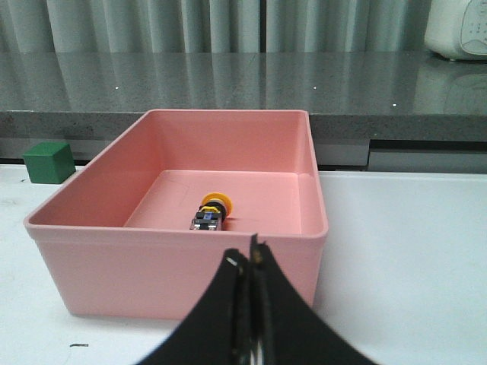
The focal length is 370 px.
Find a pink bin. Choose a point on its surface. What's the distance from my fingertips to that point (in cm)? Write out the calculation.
Where the fingertips would meet: at (250, 276), depth ≈ 11.7 cm
Pink bin: at (227, 115), depth ≈ 55.6 cm
Forward = object depth − fingertip depth = 55.6 − 11.7 = 43.9 cm
Right of the fingertips ≈ -2.3 cm
Down from the fingertips ≈ -11.8 cm
Total distance = √(forward² + right² + down²) = √(43.9² + (-2.3)² + (-11.8)²) = 45.5 cm
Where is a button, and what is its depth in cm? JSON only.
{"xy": [211, 211], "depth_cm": 42.0}
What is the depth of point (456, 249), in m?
0.416
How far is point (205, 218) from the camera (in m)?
0.409
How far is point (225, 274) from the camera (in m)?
0.094
